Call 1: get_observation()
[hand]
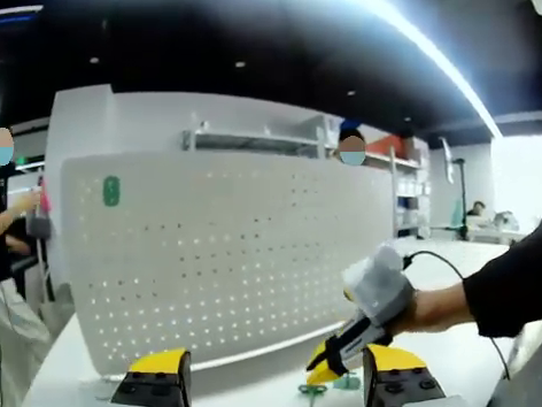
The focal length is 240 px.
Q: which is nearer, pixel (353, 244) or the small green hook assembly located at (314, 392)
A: The small green hook assembly located at (314, 392)
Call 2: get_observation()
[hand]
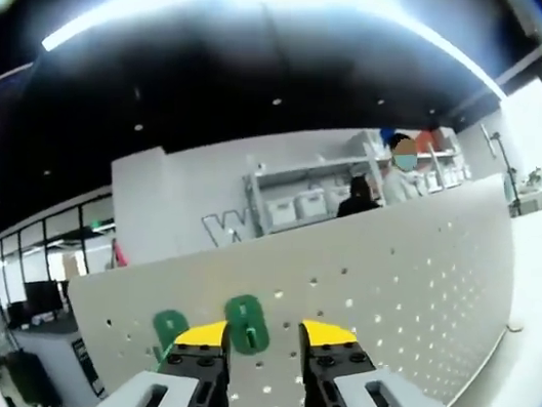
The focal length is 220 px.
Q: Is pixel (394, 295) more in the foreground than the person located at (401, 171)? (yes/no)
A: Yes
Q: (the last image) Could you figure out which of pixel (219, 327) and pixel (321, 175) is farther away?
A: Pixel (321, 175)
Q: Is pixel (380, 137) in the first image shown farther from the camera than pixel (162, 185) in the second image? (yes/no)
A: Yes
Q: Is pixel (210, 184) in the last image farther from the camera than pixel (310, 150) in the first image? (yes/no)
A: No
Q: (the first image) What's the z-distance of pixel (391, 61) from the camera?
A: 7.7 ft
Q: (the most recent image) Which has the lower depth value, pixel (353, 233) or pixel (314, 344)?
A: Pixel (314, 344)
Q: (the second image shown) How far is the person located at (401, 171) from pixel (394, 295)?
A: 5.3 ft
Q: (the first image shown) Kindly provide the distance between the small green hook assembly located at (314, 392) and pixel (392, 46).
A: 10.1 ft
